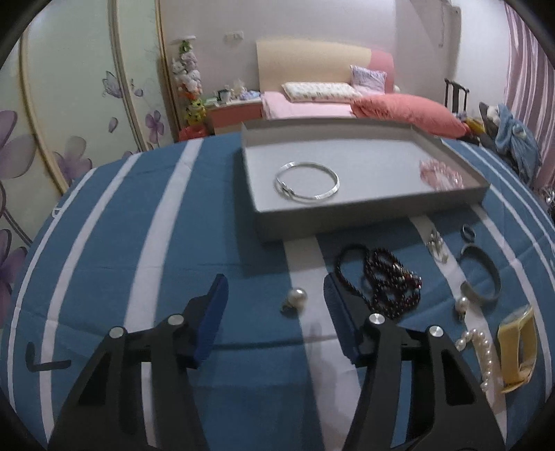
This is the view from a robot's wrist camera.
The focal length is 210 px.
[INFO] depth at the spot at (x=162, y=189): 24 cm
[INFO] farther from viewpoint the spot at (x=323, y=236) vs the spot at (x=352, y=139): the spot at (x=352, y=139)
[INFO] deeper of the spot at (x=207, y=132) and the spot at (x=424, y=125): the spot at (x=207, y=132)
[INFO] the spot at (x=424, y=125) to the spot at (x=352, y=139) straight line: 105 cm
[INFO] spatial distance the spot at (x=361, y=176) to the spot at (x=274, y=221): 14 cm
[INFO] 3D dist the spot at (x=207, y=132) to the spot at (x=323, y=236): 190 cm
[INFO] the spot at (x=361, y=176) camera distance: 23 cm
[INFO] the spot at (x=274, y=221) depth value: 15 cm
